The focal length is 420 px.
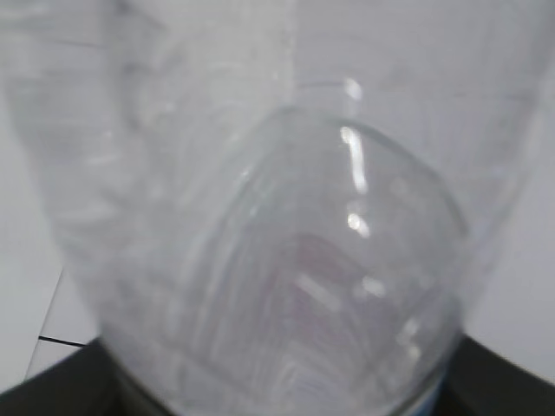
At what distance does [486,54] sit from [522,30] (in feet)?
0.144

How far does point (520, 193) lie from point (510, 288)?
88 mm

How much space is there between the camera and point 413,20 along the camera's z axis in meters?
0.452

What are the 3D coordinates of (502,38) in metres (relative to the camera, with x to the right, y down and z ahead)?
(0.224, -0.154, 0.431)

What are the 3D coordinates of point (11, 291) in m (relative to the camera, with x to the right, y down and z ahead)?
(-0.298, 0.111, 0.478)

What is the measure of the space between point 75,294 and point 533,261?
0.510m

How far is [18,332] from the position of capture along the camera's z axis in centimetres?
49.3

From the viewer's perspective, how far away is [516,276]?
373 mm

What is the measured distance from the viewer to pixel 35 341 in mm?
523

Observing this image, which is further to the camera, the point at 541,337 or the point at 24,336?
the point at 24,336

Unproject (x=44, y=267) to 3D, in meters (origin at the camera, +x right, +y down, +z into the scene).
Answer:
(-0.289, 0.093, 0.528)

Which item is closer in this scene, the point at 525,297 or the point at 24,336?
the point at 525,297

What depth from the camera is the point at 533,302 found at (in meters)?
0.364

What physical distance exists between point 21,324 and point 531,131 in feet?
1.916

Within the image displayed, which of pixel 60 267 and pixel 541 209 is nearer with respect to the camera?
pixel 541 209

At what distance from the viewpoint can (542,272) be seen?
1.216 ft

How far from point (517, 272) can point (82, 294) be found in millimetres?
486

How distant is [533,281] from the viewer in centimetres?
36.9

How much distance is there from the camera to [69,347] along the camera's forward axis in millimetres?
517

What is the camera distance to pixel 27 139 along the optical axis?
18.86 inches

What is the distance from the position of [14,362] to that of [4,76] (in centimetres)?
31.9
